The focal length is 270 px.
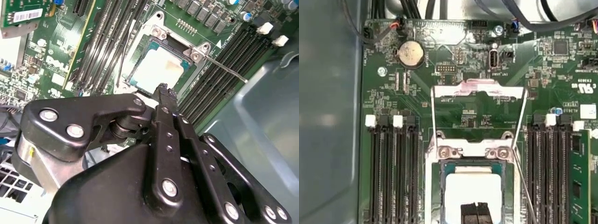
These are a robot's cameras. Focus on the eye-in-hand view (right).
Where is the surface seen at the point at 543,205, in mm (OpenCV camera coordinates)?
(75, 74, 213)

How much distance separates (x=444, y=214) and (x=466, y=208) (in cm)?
7.0

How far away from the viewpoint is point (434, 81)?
0.221 meters

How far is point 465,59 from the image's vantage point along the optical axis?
0.723 feet

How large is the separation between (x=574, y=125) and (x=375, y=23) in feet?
0.580

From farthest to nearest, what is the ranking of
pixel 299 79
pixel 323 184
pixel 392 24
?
pixel 392 24
pixel 323 184
pixel 299 79

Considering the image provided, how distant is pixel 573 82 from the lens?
8.59 inches

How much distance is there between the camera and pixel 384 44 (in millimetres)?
222

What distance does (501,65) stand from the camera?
0.220m

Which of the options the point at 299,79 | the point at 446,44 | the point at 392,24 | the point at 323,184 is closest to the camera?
the point at 299,79

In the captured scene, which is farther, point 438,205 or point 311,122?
point 438,205

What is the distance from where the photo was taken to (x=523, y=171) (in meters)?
0.215

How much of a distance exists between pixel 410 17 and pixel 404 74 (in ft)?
0.171

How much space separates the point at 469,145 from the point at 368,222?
0.100 m

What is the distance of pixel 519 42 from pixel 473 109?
2.64 inches

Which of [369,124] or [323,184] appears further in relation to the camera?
[369,124]

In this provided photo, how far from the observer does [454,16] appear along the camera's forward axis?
0.235 meters

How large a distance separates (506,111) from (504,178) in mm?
53

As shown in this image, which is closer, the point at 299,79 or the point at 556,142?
the point at 299,79

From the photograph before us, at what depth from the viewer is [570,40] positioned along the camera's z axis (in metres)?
0.219

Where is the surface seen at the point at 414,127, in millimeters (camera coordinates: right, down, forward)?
(-26, 11, 206)

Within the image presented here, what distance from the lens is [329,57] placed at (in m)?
0.171

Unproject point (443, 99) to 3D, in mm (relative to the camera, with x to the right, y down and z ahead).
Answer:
(-4, -10, 220)
